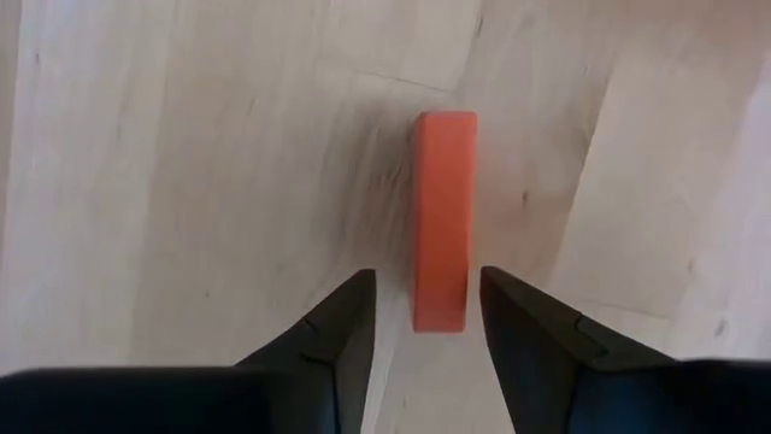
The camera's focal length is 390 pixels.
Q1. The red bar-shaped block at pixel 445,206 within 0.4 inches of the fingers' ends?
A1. No.

